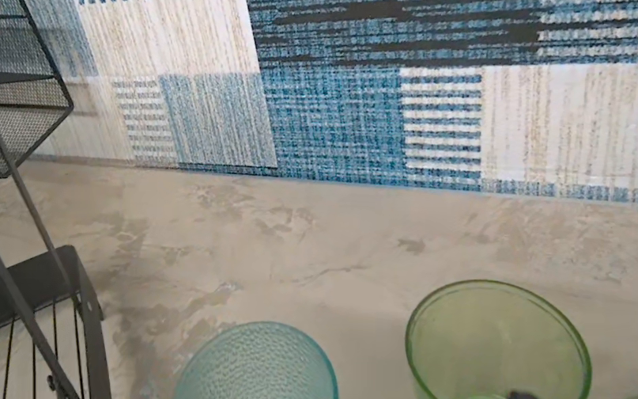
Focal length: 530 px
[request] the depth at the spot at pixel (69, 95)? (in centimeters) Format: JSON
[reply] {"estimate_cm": 56.8}
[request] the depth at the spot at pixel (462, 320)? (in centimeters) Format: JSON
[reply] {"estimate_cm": 33.6}
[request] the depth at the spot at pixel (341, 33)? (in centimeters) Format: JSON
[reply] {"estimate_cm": 49.2}
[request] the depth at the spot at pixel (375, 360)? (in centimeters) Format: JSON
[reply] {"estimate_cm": 40.6}
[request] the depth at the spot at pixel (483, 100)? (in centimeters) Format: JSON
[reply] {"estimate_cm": 49.7}
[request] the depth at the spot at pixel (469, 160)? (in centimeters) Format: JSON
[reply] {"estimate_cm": 53.6}
